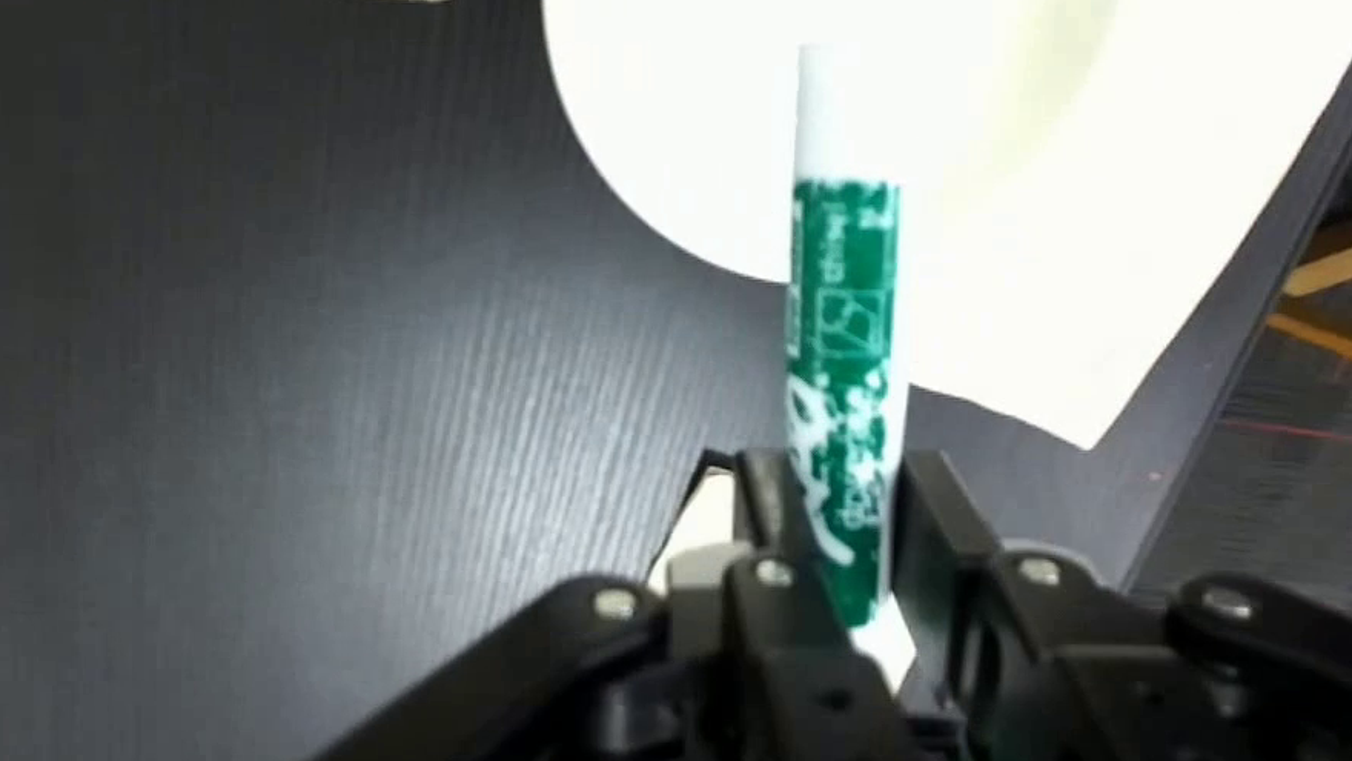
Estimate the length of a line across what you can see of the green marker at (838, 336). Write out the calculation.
Physical span ≈ 1.4 cm
Edges: (787, 336), (891, 336)
Apparent span = 891 - 787 = 104 px
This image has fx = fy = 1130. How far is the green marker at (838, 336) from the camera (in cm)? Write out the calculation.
Depth = focal length * physical span / apparent span = 1130 * 1.4 / 104 = 15.2 cm
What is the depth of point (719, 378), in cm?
34.2
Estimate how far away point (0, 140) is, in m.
0.28
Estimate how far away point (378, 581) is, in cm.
36.3
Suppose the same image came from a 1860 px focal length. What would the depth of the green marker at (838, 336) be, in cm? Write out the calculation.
Depth = focal length * physical span / apparent span = 1860 * 1.4 / 104 = 25.0 cm
